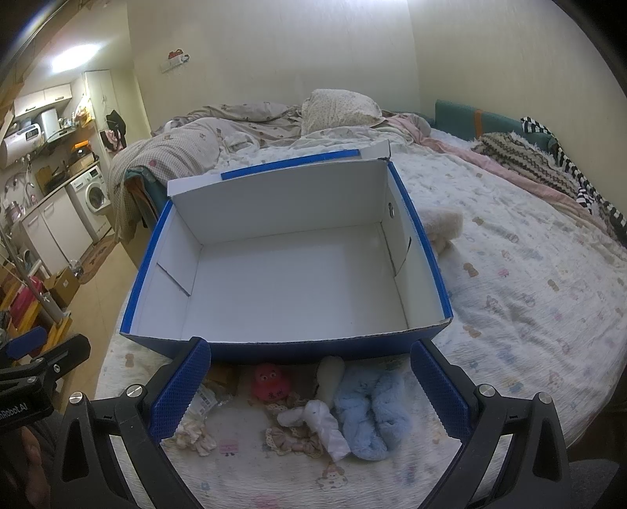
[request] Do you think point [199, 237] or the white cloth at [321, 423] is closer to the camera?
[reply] The white cloth at [321, 423]
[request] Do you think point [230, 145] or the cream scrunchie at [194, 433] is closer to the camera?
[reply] The cream scrunchie at [194, 433]
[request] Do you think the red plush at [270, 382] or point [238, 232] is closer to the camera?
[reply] The red plush at [270, 382]
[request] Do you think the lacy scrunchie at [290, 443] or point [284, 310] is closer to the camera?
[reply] The lacy scrunchie at [290, 443]
